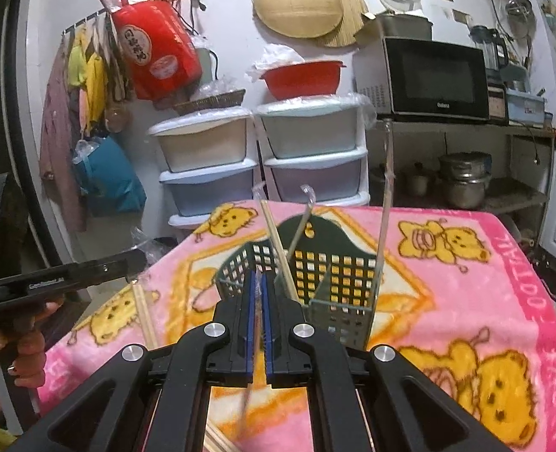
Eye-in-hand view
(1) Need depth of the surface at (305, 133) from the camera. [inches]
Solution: Estimated at 29.8 in.
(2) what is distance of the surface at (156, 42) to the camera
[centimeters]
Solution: The camera is 67.3 cm from the surface at (156, 42).
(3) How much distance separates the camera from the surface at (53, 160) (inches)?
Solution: 35.4 in.
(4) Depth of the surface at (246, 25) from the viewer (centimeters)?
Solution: It's about 87.4 cm away.
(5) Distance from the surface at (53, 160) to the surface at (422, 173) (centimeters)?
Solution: Close to 175.2 cm.
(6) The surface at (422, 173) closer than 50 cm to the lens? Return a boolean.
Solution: false
